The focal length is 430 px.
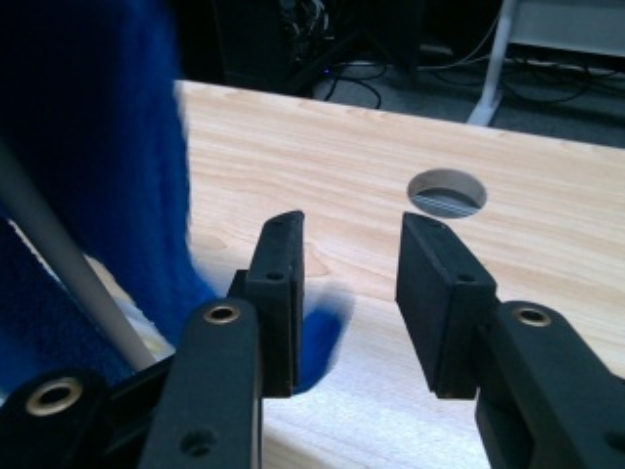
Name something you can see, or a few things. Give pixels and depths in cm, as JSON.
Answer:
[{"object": "cloth", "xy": [32, 167], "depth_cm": 9.1}, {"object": "white rod", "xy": [51, 243], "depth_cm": 9.7}]

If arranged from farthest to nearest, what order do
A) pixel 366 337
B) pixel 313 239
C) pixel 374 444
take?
pixel 313 239
pixel 366 337
pixel 374 444

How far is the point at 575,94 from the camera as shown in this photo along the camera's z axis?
1.518m

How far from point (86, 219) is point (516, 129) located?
5.031 ft

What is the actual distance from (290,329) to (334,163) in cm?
24.3

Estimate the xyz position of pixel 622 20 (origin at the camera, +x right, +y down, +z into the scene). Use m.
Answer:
(0.854, -0.590, 1.151)

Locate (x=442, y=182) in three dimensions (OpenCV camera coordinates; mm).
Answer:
(87, -35, 283)

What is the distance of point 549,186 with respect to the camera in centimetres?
27.0

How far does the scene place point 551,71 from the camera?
1.651 m

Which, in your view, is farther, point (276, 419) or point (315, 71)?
point (315, 71)

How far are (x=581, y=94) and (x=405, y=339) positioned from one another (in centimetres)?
169.9

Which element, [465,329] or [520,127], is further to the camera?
[520,127]

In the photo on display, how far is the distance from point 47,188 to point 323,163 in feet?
0.752

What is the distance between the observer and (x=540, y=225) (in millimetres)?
247

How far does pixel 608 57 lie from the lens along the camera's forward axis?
1.553m

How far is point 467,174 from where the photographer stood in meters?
0.285

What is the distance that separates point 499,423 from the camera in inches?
2.63

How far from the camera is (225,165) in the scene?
320mm
